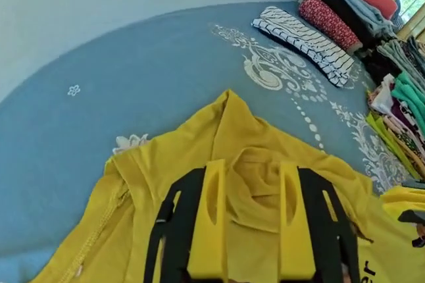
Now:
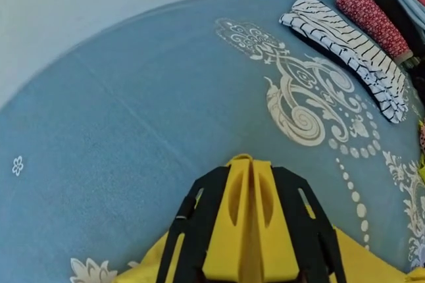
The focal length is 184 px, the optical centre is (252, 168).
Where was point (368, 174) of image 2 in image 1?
[317, 110]
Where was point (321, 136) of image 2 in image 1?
[280, 86]
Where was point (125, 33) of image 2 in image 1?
[149, 27]
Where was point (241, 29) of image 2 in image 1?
[225, 29]
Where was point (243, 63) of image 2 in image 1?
[227, 47]
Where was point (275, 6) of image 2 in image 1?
[248, 14]
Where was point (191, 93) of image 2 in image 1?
[198, 59]
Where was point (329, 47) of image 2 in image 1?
[286, 38]
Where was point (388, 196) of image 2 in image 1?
[336, 126]
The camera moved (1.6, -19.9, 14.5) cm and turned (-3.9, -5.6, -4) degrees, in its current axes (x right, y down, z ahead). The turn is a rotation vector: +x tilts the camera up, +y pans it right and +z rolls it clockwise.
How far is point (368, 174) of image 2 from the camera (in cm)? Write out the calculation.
In image 1: (317, 110)
Lens distortion: too large to triangulate
Estimated depth ≈ 32.9 cm
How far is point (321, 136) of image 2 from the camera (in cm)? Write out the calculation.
In image 1: (280, 86)
Lens distortion: too large to triangulate
Estimated depth ≈ 31.8 cm
